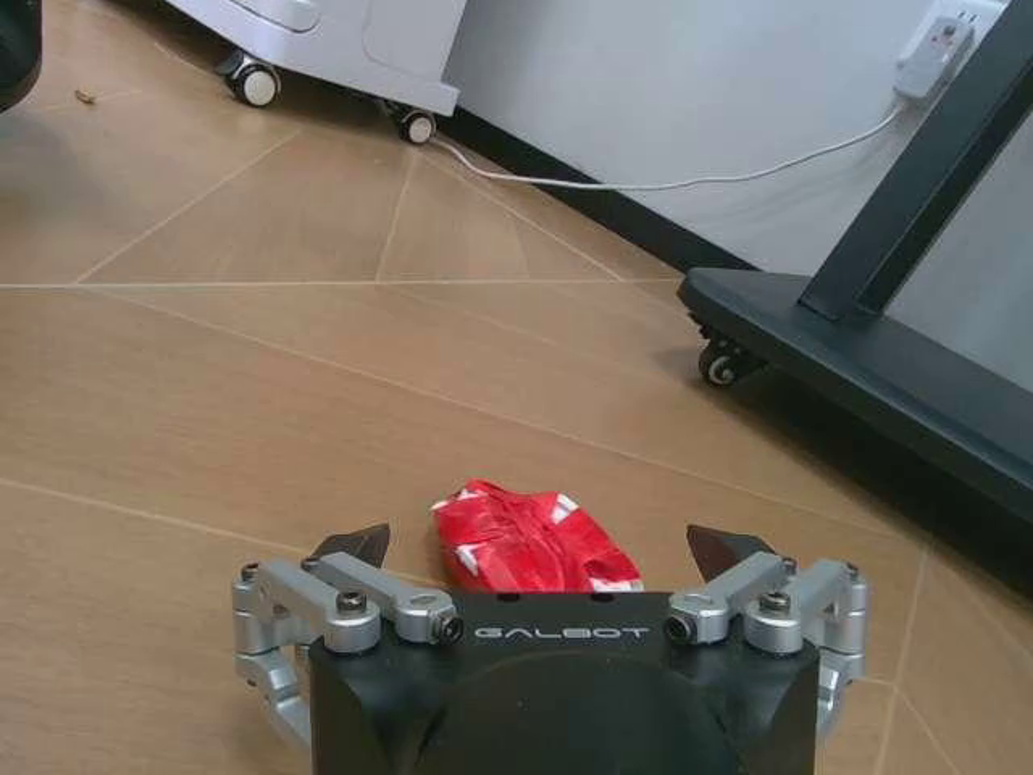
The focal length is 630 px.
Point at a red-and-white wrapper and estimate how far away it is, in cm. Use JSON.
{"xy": [530, 538], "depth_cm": 22.8}
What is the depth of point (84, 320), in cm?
29.0
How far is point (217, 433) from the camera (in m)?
0.261
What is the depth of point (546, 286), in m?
0.631
